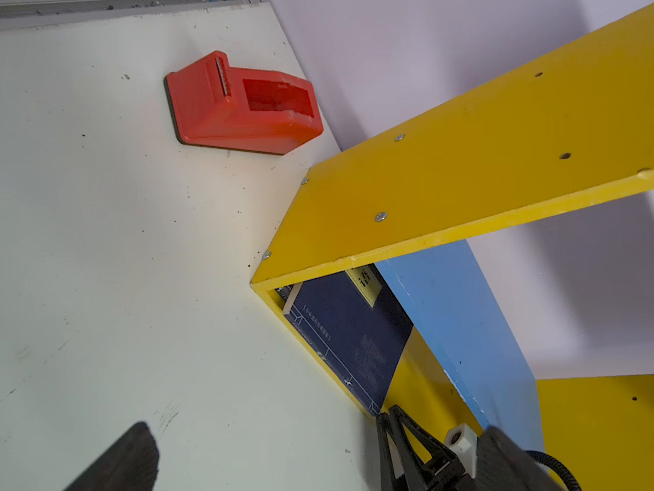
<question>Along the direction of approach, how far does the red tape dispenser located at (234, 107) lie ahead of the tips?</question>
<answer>Close to 270 mm.</answer>
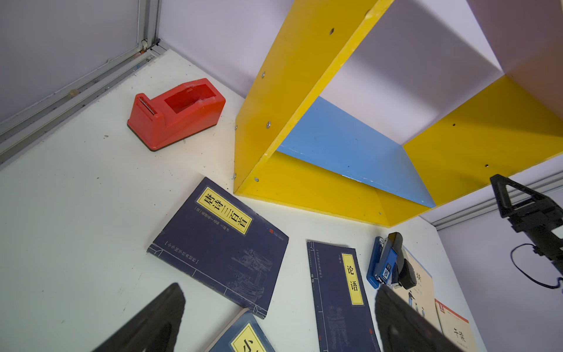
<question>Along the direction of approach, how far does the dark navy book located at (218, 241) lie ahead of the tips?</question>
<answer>Close to 176 mm.</answer>
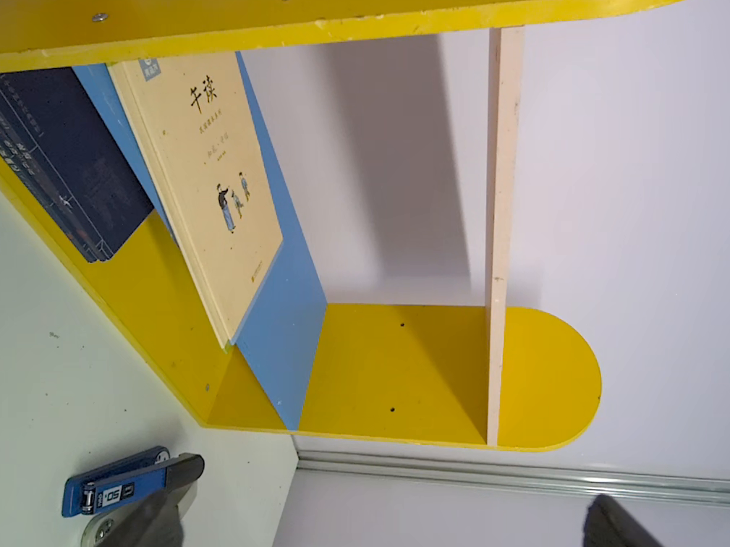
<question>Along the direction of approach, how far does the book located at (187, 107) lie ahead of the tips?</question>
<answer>Close to 346 mm.</answer>
